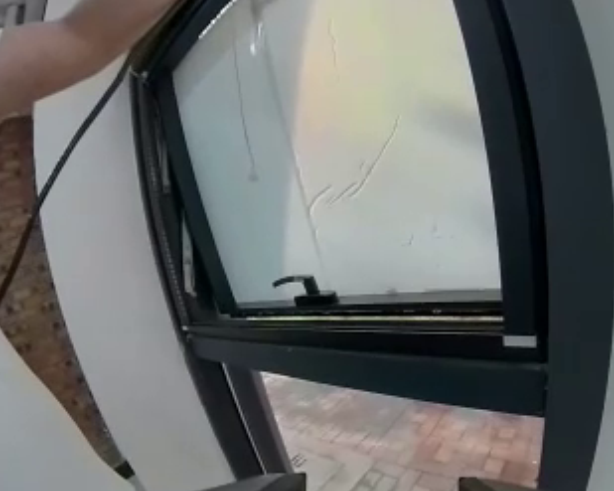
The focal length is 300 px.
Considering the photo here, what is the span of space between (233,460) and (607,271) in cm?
103.0

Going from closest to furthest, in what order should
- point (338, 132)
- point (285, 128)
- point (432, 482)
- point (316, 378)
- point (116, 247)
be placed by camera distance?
1. point (316, 378)
2. point (338, 132)
3. point (285, 128)
4. point (116, 247)
5. point (432, 482)

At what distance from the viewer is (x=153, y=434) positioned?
0.720 metres

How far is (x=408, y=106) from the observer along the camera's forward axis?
1.404 ft

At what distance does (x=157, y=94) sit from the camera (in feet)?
2.709

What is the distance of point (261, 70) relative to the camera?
0.622 metres

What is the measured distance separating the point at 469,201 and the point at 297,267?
0.375 metres

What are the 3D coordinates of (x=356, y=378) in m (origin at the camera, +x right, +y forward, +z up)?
(0.065, 0.391, -0.186)

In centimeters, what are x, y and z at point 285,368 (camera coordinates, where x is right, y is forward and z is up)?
(-4.5, 50.8, -21.3)

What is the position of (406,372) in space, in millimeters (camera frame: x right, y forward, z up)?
(119, 330, -153)

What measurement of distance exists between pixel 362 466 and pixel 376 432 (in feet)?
0.930

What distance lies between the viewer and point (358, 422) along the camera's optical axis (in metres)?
1.638

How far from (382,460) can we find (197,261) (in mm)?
1285

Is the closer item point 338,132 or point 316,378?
point 316,378

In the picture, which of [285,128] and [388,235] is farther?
[285,128]

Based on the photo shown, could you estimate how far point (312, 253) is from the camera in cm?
61.0

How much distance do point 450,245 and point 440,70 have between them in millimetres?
250

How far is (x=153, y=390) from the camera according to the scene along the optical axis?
0.753 metres

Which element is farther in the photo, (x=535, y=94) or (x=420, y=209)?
(x=420, y=209)

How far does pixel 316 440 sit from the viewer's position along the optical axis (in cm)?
159.0

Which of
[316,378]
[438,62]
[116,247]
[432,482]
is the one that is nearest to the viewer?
[438,62]

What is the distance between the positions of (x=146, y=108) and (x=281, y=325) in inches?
27.97

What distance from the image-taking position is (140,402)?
72.6 centimetres
